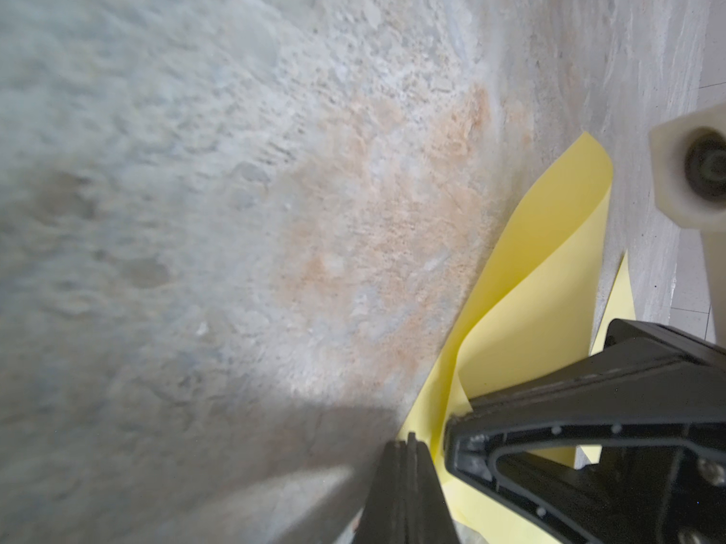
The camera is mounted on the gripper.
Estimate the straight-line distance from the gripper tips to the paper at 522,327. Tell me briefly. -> Distance from the fingertips to the paper at 522,327: 5.5 cm.
